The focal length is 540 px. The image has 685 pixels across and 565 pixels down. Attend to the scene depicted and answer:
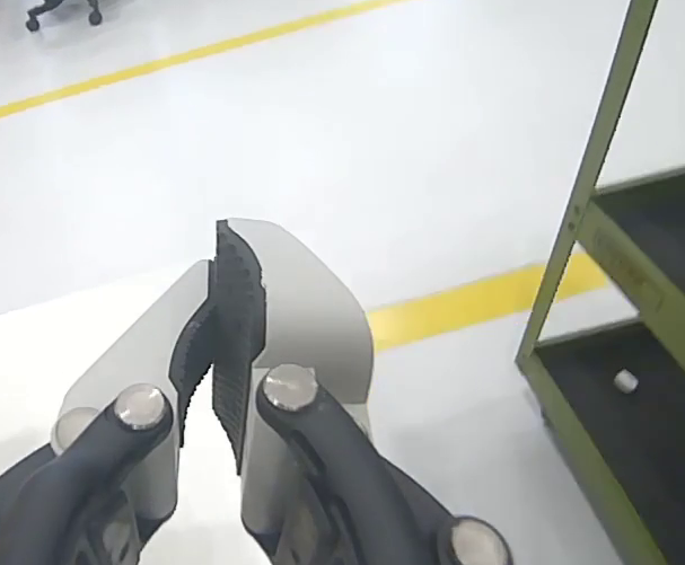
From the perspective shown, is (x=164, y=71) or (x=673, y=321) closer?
(x=673, y=321)

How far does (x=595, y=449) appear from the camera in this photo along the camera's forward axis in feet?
2.742

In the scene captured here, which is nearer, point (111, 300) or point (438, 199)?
point (111, 300)

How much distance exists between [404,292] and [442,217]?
0.255 meters

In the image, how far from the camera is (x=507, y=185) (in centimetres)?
143.7

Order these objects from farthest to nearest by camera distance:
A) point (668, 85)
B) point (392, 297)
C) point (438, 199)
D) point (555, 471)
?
point (668, 85)
point (438, 199)
point (392, 297)
point (555, 471)

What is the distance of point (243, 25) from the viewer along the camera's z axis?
7.001ft

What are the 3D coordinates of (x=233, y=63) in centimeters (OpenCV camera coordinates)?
(-40.9, -81.0, 194.5)

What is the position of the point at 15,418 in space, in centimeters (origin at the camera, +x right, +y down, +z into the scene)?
(-24.5, 10.5, 36.9)

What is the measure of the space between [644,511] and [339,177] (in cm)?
100.4

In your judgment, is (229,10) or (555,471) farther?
(229,10)

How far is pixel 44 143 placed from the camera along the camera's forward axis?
1699 mm

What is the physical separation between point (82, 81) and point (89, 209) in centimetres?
81.0

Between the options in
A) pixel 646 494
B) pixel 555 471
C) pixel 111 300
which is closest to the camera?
pixel 111 300

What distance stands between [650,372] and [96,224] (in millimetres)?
1295

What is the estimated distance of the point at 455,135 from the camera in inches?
62.34

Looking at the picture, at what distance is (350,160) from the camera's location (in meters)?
1.537

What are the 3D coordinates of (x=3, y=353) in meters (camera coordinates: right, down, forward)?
(-0.282, 0.061, 0.407)

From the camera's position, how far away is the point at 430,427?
1.018 m

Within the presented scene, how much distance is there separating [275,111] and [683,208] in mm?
1279

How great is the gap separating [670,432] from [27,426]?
864mm

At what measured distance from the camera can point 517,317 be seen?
1.174m

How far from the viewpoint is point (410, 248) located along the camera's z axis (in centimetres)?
131.5
